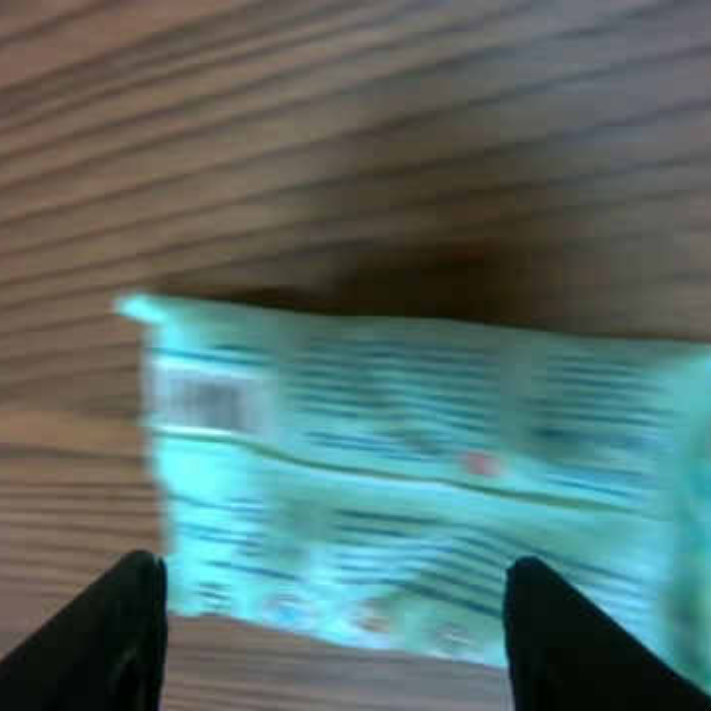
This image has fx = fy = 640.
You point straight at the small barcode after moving 3 centimetres to the left and 0 centimetres up.
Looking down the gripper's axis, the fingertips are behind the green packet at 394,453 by 4 centimetres.
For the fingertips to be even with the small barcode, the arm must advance 5 centimetres.
